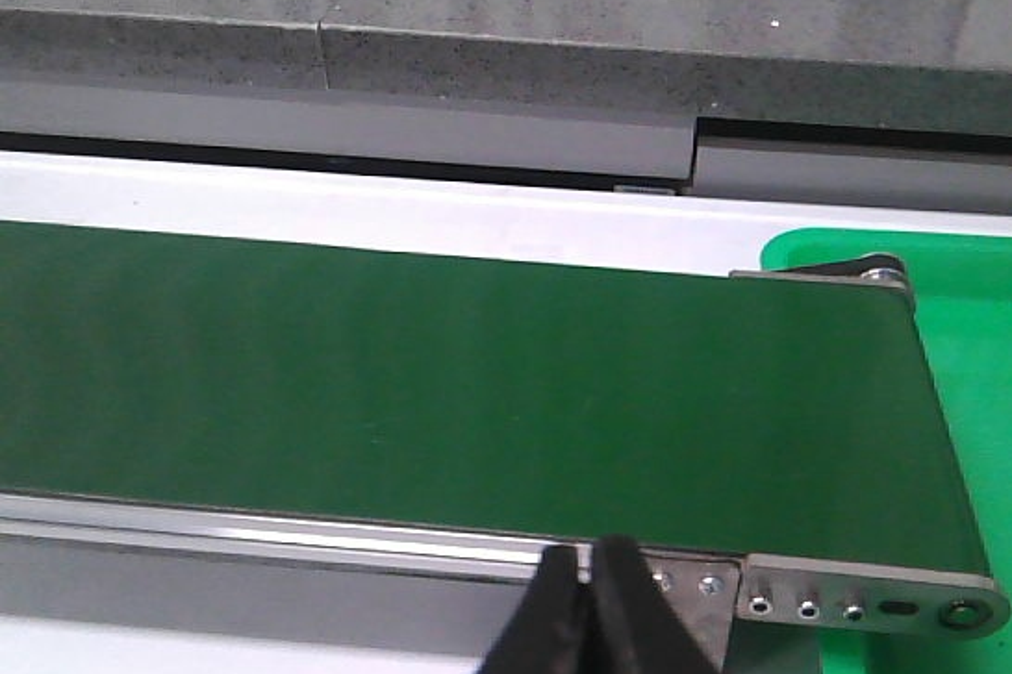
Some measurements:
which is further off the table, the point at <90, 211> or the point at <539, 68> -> It's the point at <539, 68>.
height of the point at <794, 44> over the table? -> Its height is 9.4 cm.
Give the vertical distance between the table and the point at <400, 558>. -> Its height is 5.6 cm.
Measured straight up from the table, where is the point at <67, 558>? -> It's 1.7 cm up.
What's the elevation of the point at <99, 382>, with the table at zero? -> It's 6.8 cm up.
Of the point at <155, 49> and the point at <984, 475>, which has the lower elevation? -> The point at <984, 475> is lower.
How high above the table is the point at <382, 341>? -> Its height is 6.8 cm.
